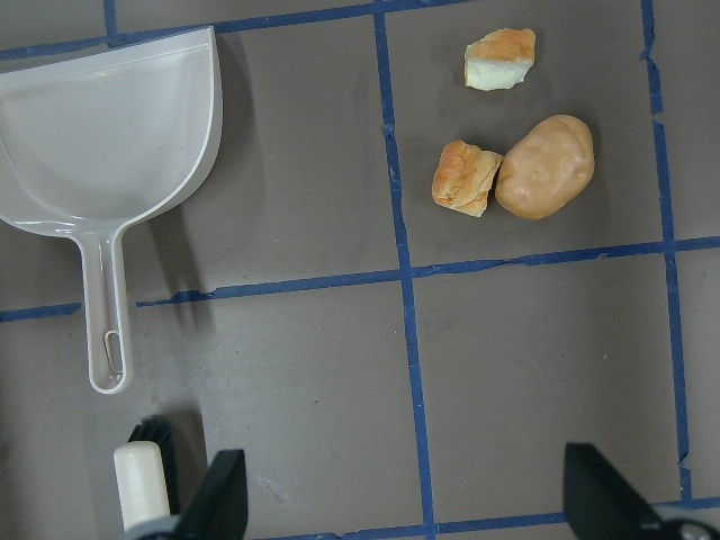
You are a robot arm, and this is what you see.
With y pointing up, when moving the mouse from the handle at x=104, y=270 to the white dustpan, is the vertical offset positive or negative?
Positive
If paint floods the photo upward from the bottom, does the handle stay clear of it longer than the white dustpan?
No
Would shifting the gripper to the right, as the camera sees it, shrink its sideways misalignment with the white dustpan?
No
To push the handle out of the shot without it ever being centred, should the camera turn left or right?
Right
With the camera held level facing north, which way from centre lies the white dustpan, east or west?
West
